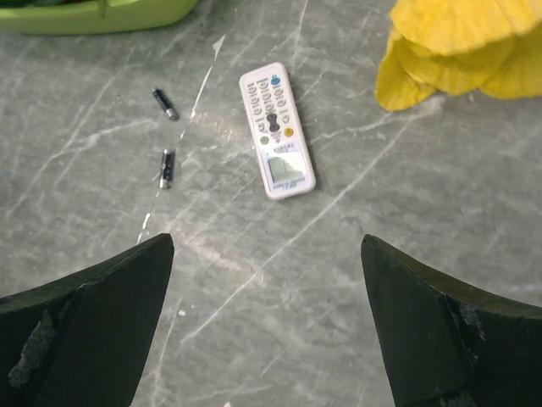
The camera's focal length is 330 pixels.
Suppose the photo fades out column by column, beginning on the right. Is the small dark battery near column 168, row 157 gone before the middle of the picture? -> No
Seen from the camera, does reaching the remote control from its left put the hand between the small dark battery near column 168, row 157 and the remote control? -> Yes
